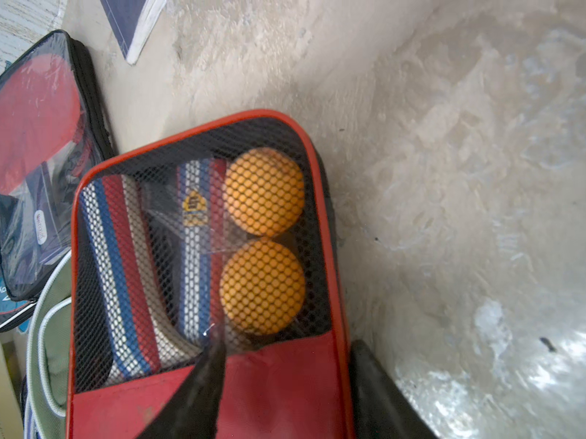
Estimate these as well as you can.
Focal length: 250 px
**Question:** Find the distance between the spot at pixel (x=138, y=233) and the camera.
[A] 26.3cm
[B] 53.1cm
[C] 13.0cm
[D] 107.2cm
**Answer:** C

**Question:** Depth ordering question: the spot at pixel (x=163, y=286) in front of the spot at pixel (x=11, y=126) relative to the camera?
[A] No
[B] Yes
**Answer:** B

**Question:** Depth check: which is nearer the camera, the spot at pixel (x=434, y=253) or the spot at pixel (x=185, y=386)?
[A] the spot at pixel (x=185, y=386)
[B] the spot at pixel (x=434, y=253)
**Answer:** A

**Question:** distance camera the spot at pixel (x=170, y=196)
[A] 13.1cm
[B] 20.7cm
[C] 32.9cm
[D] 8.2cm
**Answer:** A

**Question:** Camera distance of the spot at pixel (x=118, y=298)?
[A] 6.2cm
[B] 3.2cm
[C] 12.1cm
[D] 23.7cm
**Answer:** C

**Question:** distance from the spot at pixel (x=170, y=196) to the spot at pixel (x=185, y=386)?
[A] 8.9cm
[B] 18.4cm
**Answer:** A

